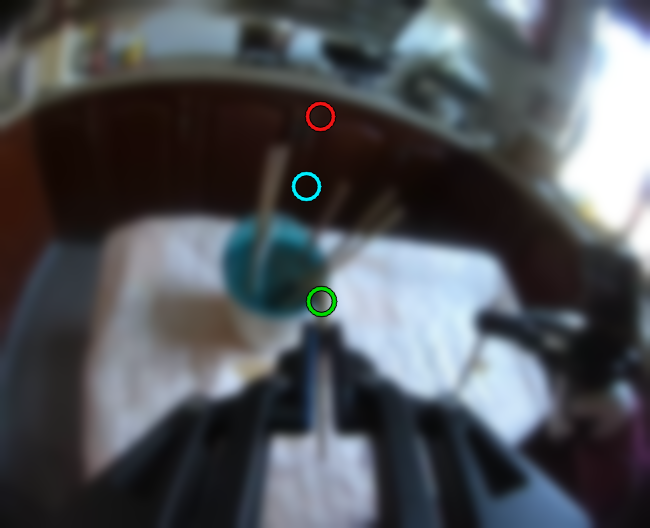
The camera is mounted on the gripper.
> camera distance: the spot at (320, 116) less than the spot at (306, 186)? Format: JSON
{"answer": true}
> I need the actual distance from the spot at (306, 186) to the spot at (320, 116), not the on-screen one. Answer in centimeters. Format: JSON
{"answer_cm": 29.0}
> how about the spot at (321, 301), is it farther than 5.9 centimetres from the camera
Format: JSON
{"answer": true}
